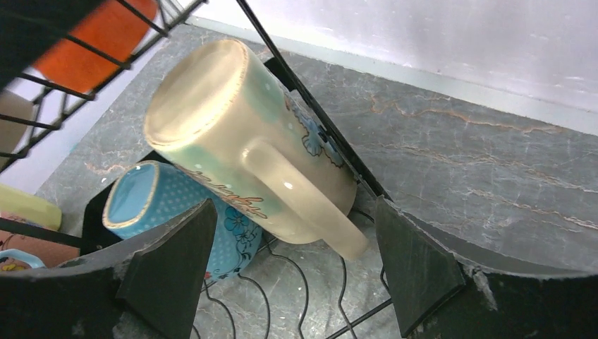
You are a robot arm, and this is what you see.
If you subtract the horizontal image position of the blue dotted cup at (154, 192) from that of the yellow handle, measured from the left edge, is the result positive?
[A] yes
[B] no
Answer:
A
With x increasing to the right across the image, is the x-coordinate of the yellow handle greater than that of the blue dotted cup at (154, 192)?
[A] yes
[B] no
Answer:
A
